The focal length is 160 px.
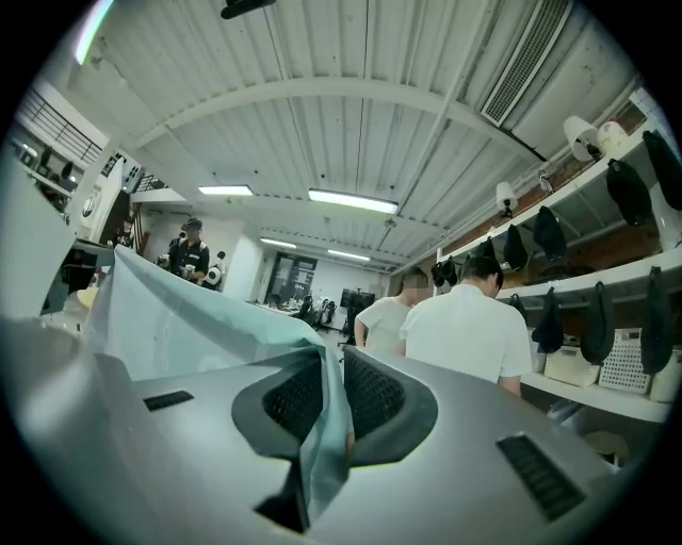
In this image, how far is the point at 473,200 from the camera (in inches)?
70.86

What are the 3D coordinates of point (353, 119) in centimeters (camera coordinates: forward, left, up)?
(125.3, -12.5, 146.5)

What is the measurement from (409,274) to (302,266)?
14.081 feet

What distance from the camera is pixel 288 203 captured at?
2.929 meters

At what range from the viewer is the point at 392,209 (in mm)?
1969

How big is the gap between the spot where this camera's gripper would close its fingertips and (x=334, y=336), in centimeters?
506.4

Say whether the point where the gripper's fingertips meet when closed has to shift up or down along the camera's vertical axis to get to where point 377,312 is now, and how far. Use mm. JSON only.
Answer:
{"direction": "down", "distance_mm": 257}

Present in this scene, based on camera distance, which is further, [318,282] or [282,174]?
[318,282]

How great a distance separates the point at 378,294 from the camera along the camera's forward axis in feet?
16.318

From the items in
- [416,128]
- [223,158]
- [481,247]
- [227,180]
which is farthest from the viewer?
[227,180]

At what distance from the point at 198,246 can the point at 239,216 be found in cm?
319.2

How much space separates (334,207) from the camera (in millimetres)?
2857

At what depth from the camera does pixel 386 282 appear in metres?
4.999

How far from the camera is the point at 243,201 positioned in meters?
3.004

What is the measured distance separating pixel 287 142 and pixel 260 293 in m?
4.454

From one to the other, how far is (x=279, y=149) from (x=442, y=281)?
2.512m

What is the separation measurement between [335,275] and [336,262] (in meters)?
0.414

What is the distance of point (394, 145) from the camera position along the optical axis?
1.441m

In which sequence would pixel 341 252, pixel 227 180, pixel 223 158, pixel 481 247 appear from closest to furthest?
pixel 481 247 < pixel 223 158 < pixel 227 180 < pixel 341 252

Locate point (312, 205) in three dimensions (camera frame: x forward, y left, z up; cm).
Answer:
(289.1, 52.5, 116.2)

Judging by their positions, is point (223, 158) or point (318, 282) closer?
point (223, 158)

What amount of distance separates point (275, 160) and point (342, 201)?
1.165m

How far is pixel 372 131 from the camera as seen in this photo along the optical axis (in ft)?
4.396

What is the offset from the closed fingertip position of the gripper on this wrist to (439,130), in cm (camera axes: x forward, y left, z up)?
(99.7, -95.1, 136.4)

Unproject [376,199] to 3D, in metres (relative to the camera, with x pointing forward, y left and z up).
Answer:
(1.908, -0.454, 0.857)

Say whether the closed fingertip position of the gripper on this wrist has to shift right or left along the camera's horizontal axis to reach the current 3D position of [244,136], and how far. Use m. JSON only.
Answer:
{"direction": "left", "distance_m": 1.235}

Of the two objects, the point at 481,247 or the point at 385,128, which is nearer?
the point at 481,247
